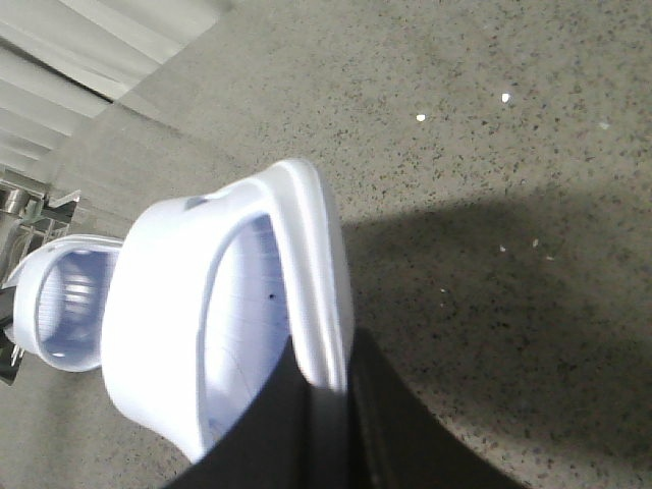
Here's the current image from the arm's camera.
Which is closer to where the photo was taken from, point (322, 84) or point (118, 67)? Point (322, 84)
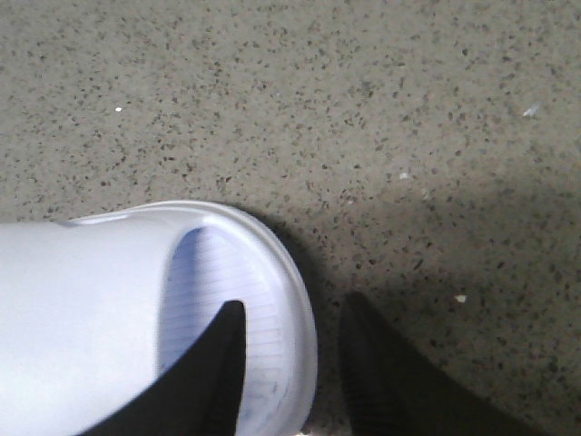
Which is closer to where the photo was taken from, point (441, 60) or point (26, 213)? Point (441, 60)
